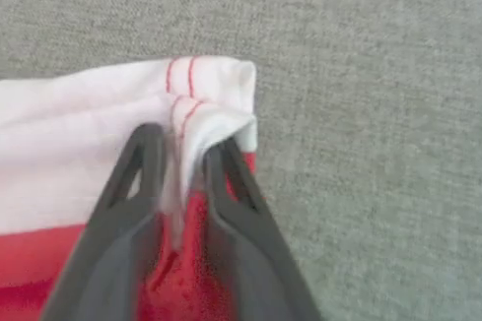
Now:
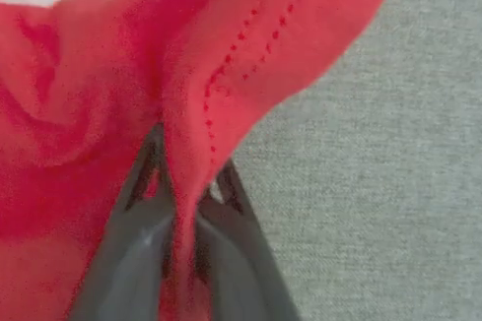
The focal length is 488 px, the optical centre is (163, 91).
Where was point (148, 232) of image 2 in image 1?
on the gripper
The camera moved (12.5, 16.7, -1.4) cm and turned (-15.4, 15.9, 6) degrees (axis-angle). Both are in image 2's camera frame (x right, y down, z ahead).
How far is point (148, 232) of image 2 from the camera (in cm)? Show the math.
Match in image 1: it moves with the camera, so can't triangulate
Depth by eye ≈ 7.6 cm
